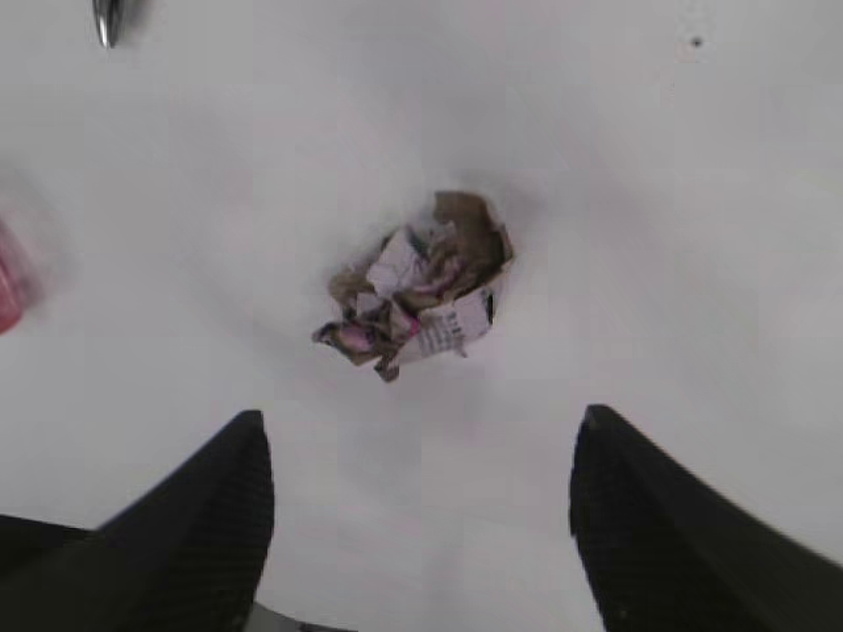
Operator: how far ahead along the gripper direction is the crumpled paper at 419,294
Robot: 4.2 cm
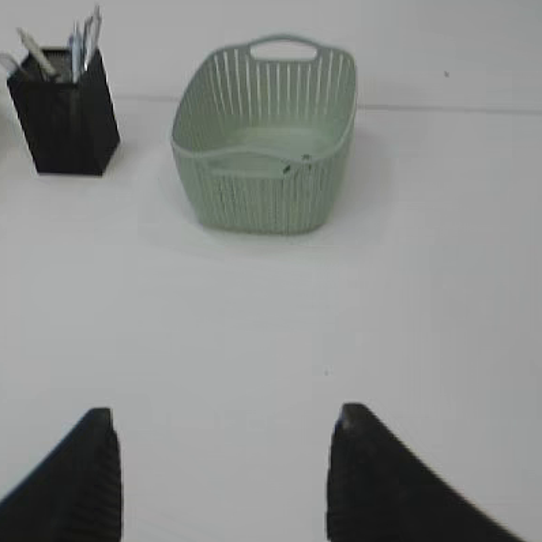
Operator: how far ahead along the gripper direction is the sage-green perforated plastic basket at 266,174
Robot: 42.8 cm
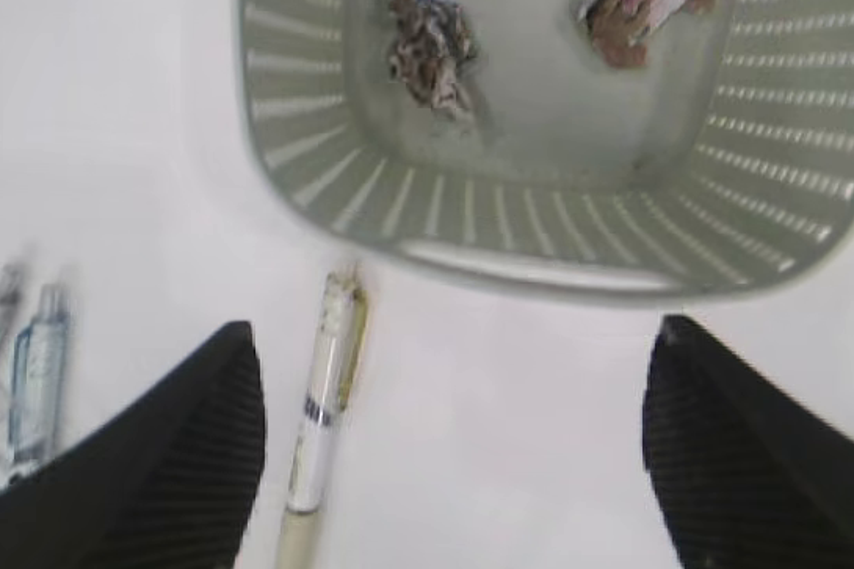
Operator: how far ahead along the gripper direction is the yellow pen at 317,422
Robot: 10.6 cm
